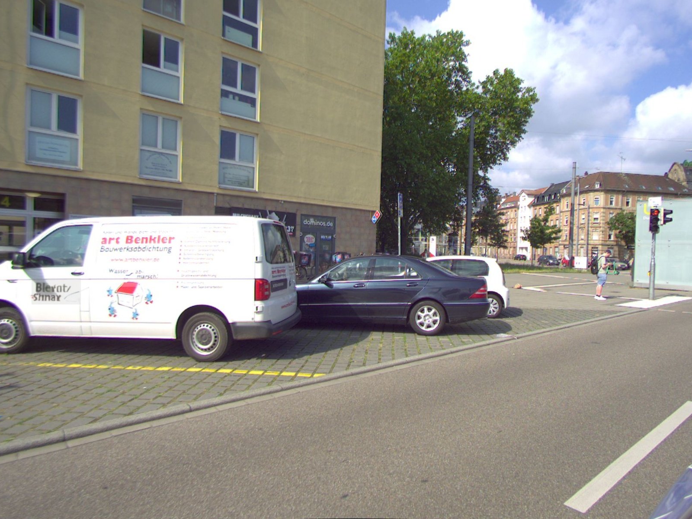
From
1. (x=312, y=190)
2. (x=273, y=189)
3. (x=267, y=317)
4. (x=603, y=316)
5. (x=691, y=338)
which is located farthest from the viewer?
(x=312, y=190)

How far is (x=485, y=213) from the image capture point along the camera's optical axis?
102ft

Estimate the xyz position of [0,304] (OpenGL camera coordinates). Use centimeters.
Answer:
(-456, -56, -580)

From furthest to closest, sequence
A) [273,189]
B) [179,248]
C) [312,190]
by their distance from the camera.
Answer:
1. [312,190]
2. [273,189]
3. [179,248]

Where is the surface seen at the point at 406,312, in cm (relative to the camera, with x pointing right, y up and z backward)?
(110, -93, -773)

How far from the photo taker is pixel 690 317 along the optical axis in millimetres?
10613

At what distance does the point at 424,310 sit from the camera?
7791 millimetres

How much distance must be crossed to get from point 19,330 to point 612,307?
44.6 feet

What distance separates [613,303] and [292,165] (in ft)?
42.4

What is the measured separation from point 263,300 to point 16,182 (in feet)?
35.9

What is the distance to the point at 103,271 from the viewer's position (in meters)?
5.60

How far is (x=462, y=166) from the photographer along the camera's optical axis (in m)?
34.5

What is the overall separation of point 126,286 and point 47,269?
112 cm

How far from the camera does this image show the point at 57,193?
43.6ft

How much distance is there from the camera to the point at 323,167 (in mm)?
19328

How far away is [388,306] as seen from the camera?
25.6ft

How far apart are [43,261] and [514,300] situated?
12.5 m

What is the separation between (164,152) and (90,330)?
11.0 m

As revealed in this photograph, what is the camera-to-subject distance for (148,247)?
18.6ft

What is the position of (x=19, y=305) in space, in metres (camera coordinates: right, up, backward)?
(-4.27, -0.58, -5.76)

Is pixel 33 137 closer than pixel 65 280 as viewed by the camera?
No

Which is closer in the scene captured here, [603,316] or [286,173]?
[603,316]

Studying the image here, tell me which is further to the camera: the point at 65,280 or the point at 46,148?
the point at 46,148
